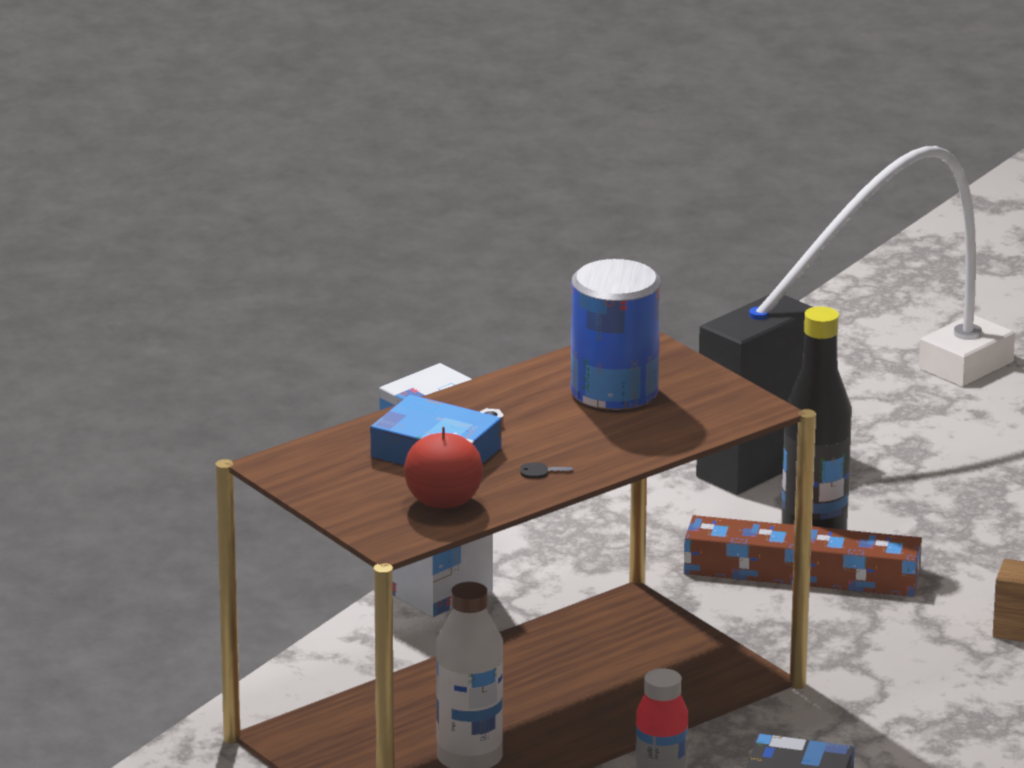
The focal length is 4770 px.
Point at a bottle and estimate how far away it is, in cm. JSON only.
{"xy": [469, 682], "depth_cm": 392.5}
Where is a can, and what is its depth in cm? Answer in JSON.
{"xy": [615, 335], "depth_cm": 394.9}
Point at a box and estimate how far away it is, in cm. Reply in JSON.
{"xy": [829, 555], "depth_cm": 423.8}
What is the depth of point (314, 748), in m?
3.996
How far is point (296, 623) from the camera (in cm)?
579.4
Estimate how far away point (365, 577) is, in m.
5.897
